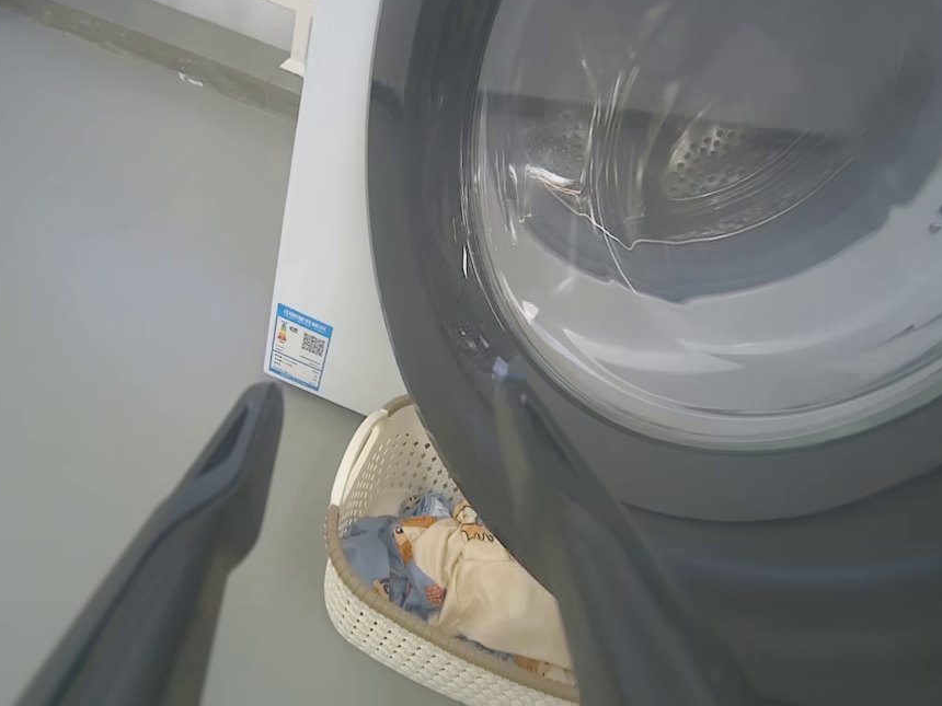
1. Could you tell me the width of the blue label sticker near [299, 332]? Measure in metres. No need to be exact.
0.06 metres
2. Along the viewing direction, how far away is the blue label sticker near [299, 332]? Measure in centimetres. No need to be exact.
57 centimetres
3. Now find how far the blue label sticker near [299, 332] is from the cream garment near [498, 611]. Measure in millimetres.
319 millimetres
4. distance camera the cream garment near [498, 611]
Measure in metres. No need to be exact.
0.44 metres
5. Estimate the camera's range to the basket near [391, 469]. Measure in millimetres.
549 millimetres
